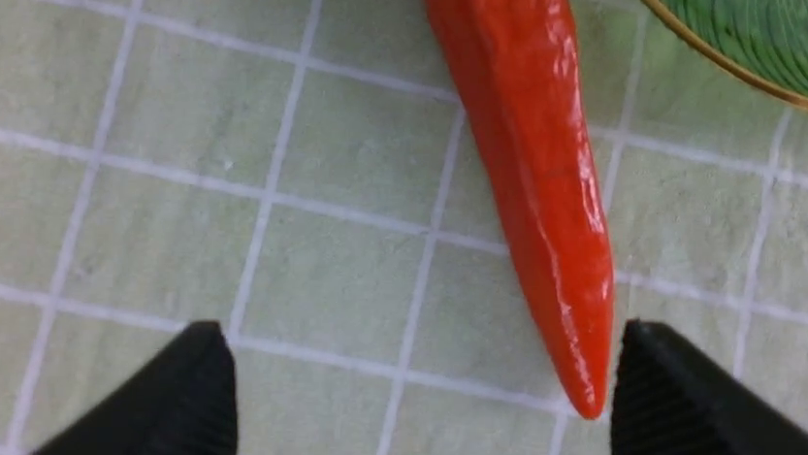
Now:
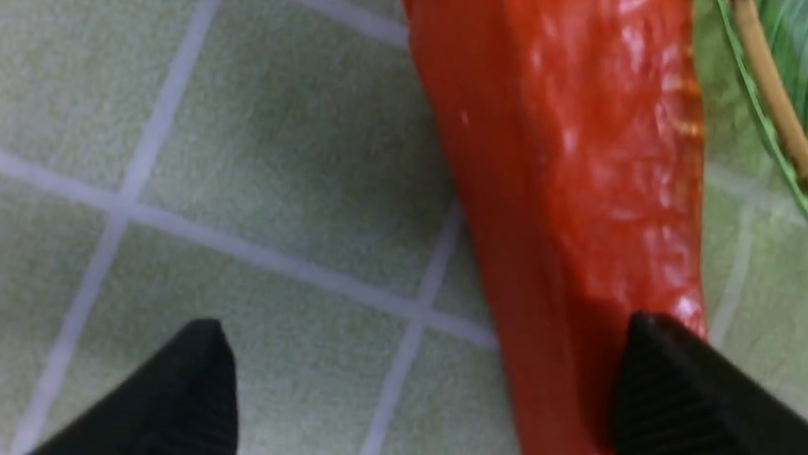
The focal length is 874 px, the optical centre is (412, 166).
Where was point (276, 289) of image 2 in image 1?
[383, 92]
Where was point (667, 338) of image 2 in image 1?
on the gripper
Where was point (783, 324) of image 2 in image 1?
[670, 80]
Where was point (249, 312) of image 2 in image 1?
[371, 106]
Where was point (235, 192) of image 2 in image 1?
[354, 45]
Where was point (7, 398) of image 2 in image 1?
[259, 160]
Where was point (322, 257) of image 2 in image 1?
[404, 73]
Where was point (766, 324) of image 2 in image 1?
[660, 81]
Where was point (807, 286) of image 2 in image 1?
[681, 57]
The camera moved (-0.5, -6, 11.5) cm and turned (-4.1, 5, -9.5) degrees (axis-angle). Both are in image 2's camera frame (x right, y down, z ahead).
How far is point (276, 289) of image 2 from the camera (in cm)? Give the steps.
Same point in image 1: (383, 92)
Lens distortion: small
Corrected for the turn = (383, 92) rotated by (4.1, -5, 9.5) degrees = (324, 18)
Parallax in y = 18 - 289 = -271 px
Pixels from centre = 18 - 166 = -148 px
Depth = (focal length * move down - pixels from centre * move ahead) / parallax = (874 * (-6) - (-148) * 11.5) / (-271) = (-5244 - (-1702)) / (-271) = -3542 / (-271) = 13.1 cm
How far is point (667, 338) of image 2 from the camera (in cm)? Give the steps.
Same point in image 1: it moves with the camera, so can't triangulate
Depth ~ 10.5 cm
